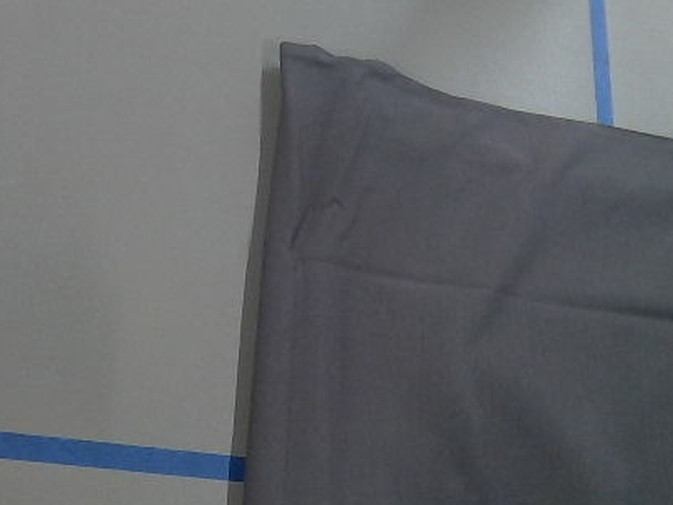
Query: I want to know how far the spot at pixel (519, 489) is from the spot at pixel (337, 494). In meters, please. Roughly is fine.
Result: 0.08
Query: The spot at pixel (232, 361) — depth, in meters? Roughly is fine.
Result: 0.32
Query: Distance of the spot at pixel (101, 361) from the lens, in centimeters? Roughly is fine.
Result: 30
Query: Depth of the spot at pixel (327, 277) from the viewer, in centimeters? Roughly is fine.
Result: 35
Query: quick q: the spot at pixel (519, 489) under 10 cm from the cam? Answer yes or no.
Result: No.
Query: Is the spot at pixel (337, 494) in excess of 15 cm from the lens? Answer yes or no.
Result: Yes.
